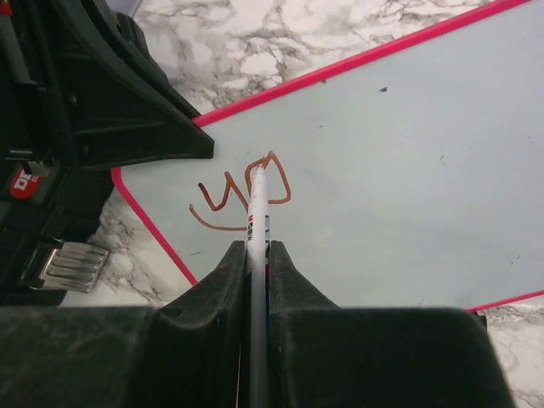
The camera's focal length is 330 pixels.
### Which is farther away in this picture, the spot at pixel (249,22) or the spot at pixel (95,124)?
spot at pixel (249,22)

### Ranking the spot at pixel (274,61) and the spot at pixel (73,386) by distance from the camera, which comes out farther?
spot at pixel (274,61)

### How far does the camera sit from the spot at pixel (52,382) (m)? Leave out the unit.
0.033

